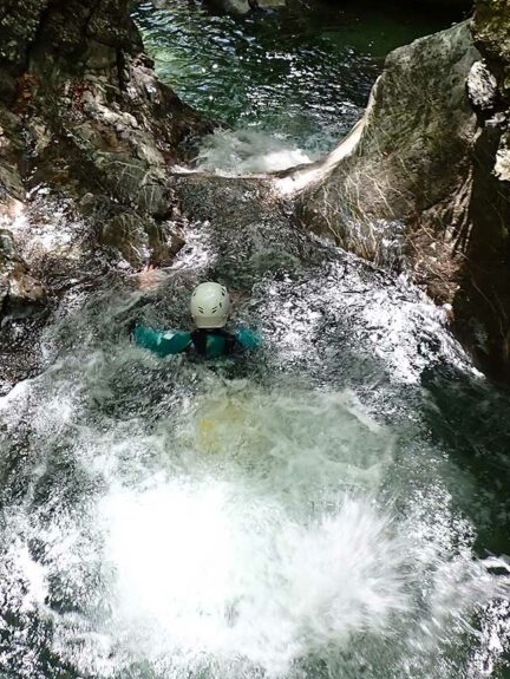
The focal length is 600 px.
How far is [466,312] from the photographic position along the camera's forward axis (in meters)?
6.41

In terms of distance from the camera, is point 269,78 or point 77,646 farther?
point 269,78

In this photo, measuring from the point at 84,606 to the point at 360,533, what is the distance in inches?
85.1

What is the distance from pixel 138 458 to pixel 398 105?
201 inches

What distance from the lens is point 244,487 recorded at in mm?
5341

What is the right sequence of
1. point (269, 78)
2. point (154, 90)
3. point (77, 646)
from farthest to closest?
point (269, 78)
point (154, 90)
point (77, 646)

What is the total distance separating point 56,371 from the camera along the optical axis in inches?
241

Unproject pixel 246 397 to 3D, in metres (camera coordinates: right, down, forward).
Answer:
(-0.10, 0.53, 6.04)

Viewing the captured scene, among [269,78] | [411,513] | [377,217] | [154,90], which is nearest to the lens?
[411,513]

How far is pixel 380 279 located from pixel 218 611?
4068 millimetres

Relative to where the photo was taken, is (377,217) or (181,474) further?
(377,217)

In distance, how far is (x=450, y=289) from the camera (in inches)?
263

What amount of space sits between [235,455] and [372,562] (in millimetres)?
1383

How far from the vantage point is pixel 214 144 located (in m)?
9.56

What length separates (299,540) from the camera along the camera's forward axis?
16.6 feet

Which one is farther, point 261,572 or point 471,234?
point 471,234

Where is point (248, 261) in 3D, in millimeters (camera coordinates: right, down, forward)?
(-89, -1000, 7447)

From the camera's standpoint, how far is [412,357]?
647cm

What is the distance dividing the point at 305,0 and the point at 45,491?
1327 cm

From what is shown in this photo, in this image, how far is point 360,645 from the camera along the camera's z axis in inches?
179

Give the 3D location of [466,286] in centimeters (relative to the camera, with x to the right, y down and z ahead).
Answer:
(220, -59, 638)

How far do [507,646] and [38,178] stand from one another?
6.68 m

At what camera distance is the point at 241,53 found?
12.0m
